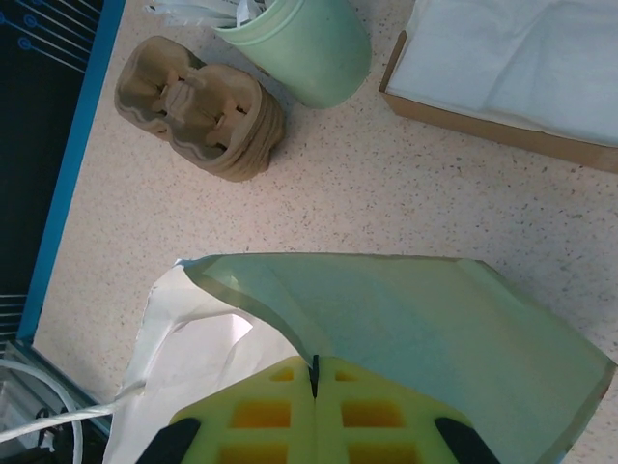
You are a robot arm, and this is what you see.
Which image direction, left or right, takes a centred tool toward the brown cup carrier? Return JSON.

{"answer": "left"}

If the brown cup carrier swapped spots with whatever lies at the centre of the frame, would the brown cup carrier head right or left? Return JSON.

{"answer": "right"}

